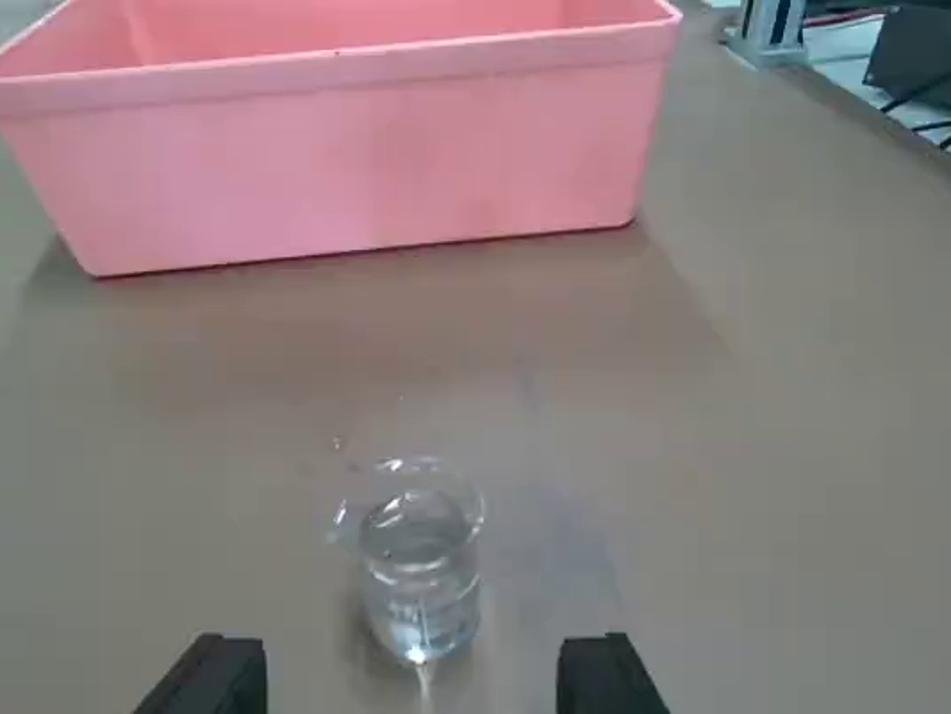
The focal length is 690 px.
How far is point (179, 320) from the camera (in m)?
0.336
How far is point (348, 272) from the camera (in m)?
0.359
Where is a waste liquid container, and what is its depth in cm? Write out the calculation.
Location: (330, 134)
Edge pixels: (4, 138), (650, 138)
Size in the image = 650 - 4 = 646 px
True size ~ 30.1 cm
Depth = focal length * true size / size in the image = 690 * 30.1 / 646 = 32.2 cm
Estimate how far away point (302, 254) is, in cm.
36.7
